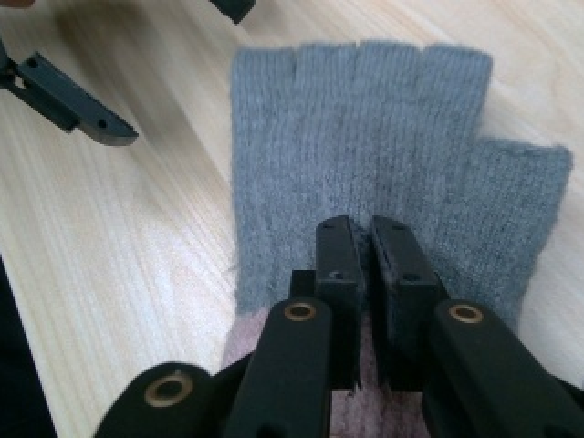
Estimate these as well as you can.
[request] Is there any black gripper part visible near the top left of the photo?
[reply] Yes, there is.
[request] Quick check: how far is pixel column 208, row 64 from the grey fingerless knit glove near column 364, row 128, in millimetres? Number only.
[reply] 118
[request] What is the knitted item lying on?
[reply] The knitted item is lying on a light wood-grain surface.
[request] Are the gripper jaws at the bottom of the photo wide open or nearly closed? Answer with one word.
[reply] Closed
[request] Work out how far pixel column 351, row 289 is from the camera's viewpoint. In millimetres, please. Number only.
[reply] 70
